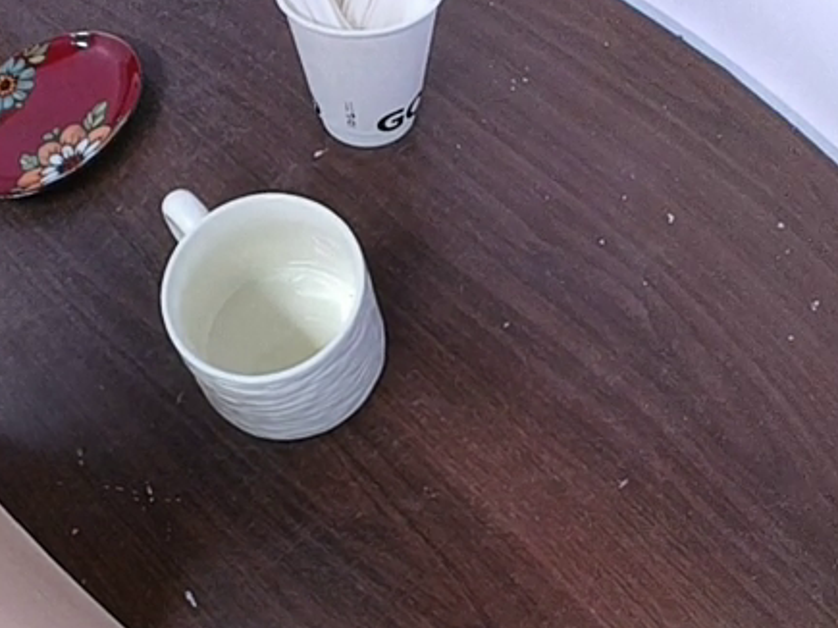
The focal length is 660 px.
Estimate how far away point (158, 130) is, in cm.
40.2
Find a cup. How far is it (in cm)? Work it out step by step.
Position in the image: (270, 311)
Edge pixels: (273, 193), (273, 440)
Span in pixels = 440 - 193 = 247 px
True span ≈ 11.9 cm
Depth = focal length * true span / span in pixels = 660 * 11.9 / 247 = 31.8 cm
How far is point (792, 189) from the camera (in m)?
0.36
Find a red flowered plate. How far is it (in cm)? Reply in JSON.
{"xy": [56, 101], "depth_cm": 41.1}
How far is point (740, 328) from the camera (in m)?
0.34
